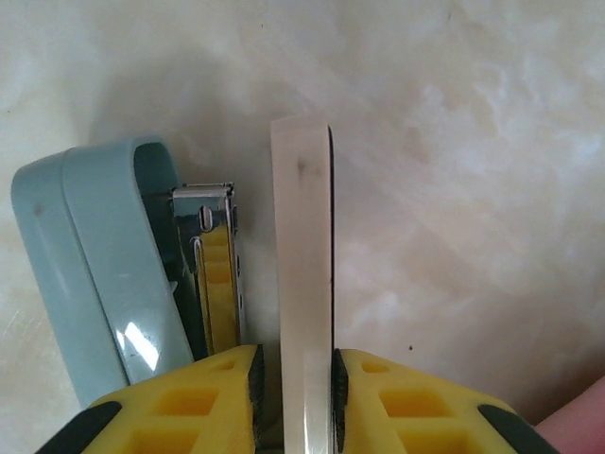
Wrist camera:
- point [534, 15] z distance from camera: 0.106 m
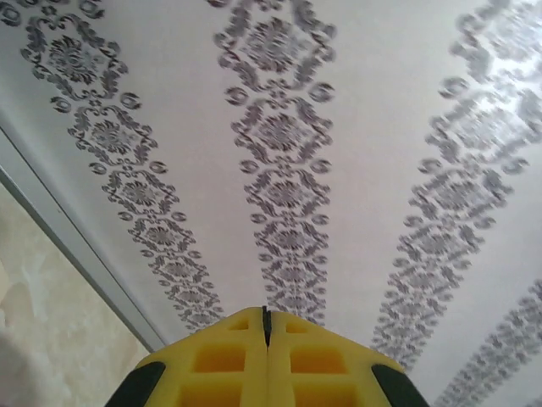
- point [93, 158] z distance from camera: 0.276 m
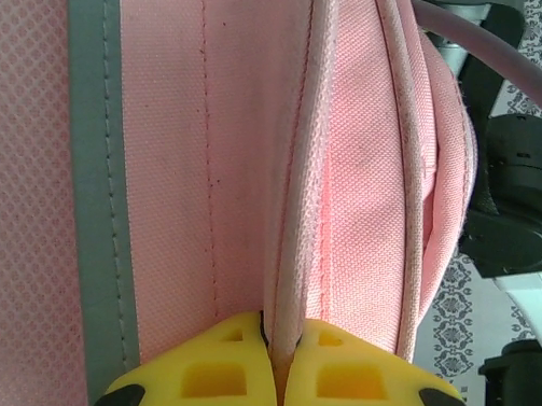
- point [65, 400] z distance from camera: 0.090 m
